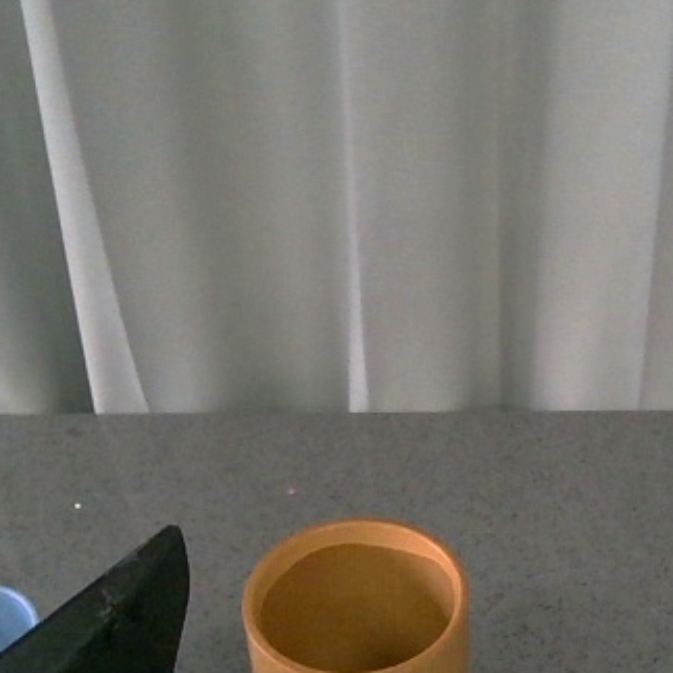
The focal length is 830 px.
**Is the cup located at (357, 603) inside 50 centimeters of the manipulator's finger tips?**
Yep

